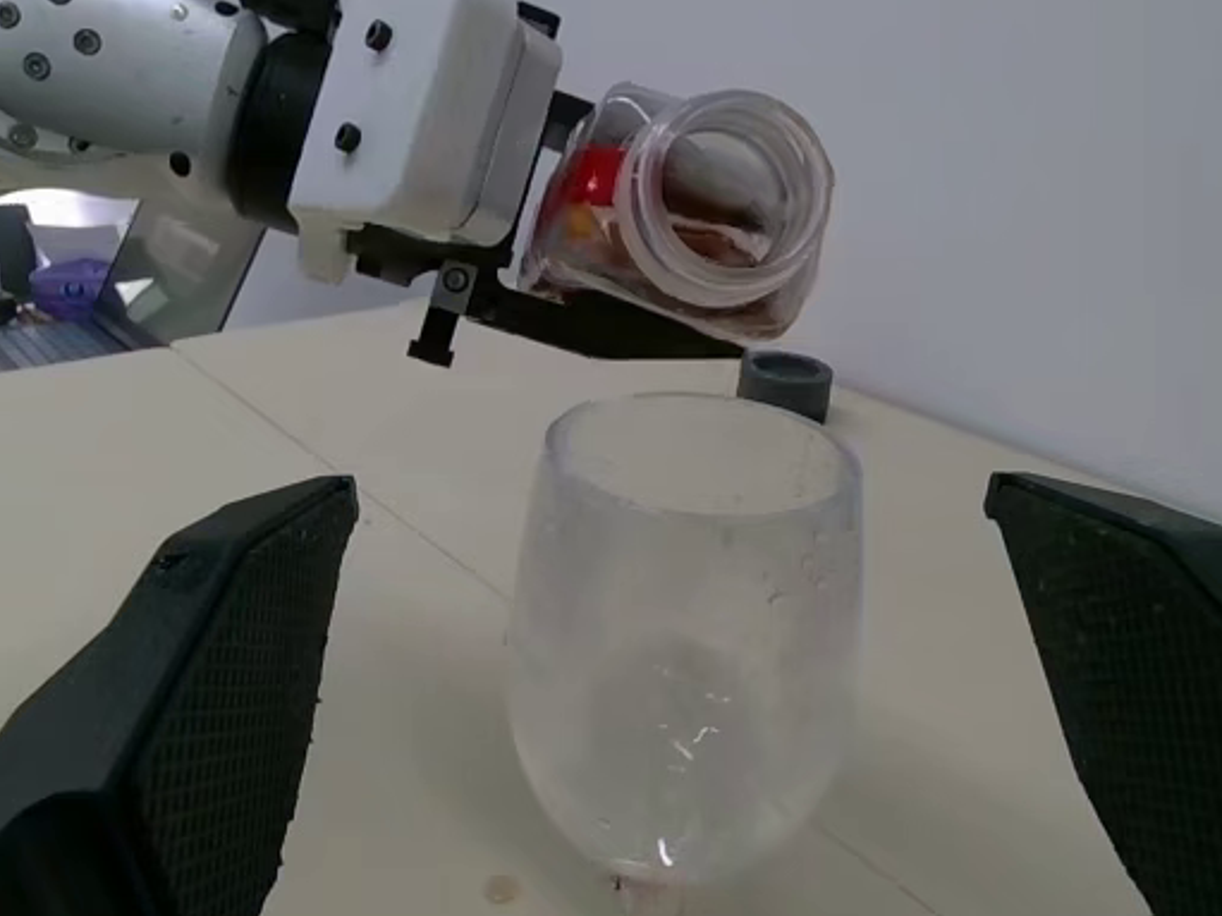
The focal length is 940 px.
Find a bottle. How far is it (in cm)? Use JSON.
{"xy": [682, 211], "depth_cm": 17.5}
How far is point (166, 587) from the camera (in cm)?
7.3
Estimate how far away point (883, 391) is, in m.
0.685
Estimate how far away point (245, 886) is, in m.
0.072
